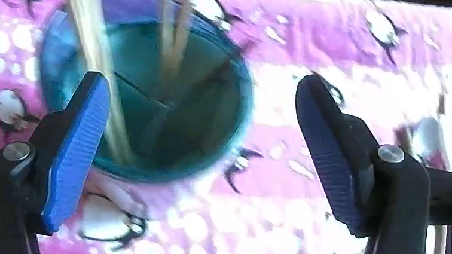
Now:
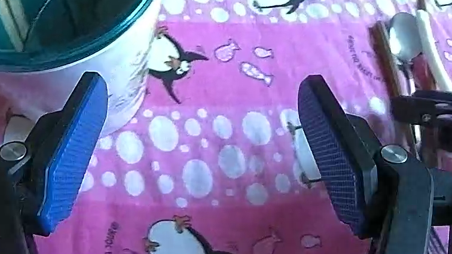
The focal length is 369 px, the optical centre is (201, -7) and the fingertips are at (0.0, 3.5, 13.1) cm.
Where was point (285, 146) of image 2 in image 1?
[321, 229]
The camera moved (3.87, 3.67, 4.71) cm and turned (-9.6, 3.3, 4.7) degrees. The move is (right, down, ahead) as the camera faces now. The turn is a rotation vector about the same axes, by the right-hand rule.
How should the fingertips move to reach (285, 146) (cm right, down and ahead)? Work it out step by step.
Same point in image 1: (321, 229)
Lens distortion: too large to triangulate
Depth by eye ≈ 22.2 cm
Right of the camera ≈ 5.5 cm
Down from the camera ≈ 10.0 cm
From the fingertips = (right, down, depth) - fingertips = (5.5, 10.0, 22.2) - (0.0, 3.5, 13.1) = (5.5, 6.5, 9.1) cm
Between the fingers? no
